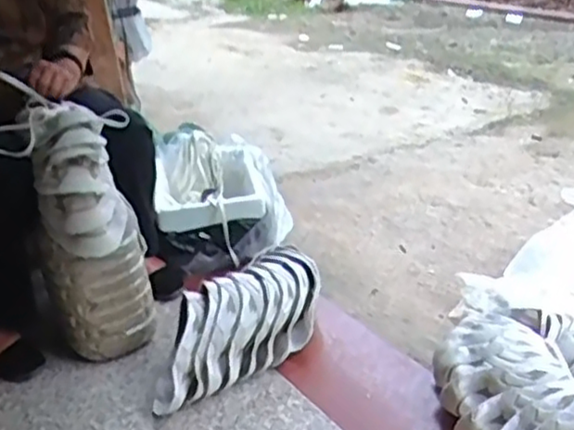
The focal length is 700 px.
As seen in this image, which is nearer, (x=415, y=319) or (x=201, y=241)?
(x=415, y=319)

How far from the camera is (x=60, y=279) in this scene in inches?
51.92

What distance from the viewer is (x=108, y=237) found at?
4.179ft

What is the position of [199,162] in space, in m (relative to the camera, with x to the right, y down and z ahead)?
(-0.245, -0.148, 1.966)

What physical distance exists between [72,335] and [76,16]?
751 millimetres

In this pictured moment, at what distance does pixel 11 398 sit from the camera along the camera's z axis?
4.390 feet

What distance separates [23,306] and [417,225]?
1.067 m

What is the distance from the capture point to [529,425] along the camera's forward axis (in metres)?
1.006

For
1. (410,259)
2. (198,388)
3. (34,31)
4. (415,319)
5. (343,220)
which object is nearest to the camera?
(198,388)

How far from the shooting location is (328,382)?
1251mm

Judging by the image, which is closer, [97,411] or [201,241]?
[97,411]

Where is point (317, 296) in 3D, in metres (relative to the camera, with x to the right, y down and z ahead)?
(0.062, 0.165, 1.414)

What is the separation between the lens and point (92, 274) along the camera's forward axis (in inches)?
52.18

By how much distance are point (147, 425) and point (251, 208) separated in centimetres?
60.0

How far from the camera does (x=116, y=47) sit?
242.6 cm

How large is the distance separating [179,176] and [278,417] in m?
0.933

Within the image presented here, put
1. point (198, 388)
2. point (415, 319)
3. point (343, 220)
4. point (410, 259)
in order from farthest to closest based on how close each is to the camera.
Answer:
1. point (343, 220)
2. point (410, 259)
3. point (415, 319)
4. point (198, 388)

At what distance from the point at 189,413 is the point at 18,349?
424 millimetres

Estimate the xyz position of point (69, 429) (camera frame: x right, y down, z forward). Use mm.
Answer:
(-383, 378, 1234)

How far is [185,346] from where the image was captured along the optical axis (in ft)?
4.085

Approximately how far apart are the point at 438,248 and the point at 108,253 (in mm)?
911

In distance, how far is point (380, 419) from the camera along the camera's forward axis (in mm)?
1146
